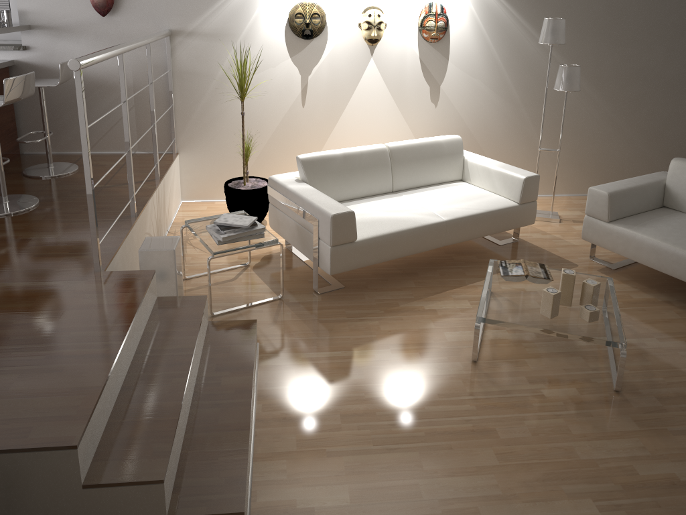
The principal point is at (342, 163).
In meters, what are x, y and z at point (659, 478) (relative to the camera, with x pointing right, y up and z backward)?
(1.24, -1.24, -2.30)

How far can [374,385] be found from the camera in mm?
2815

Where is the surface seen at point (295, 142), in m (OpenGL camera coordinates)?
(-0.42, 0.19, -5.20)

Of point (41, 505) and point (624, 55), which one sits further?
point (624, 55)

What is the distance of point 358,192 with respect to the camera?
421 centimetres

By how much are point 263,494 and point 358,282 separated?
175 centimetres

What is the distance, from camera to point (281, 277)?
358 cm

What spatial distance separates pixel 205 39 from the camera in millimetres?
4879

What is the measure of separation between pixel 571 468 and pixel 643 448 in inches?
14.5

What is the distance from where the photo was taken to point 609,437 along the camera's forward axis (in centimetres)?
251

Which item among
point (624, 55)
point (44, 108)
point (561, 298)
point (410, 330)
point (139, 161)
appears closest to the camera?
point (561, 298)

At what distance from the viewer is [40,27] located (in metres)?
4.72

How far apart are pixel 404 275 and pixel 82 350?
2.19 metres

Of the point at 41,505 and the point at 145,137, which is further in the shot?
the point at 145,137

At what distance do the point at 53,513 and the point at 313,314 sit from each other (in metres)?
1.75

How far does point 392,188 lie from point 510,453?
7.29 feet

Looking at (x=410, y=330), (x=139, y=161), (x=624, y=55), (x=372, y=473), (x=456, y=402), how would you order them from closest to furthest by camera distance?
1. (x=372, y=473)
2. (x=456, y=402)
3. (x=410, y=330)
4. (x=139, y=161)
5. (x=624, y=55)

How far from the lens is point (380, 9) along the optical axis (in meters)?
4.91

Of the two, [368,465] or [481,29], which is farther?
[481,29]

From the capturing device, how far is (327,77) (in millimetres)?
5077

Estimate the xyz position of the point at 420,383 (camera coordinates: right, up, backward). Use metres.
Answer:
(0.37, -1.06, -2.84)

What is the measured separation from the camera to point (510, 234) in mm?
4671

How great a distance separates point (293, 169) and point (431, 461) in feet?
10.6
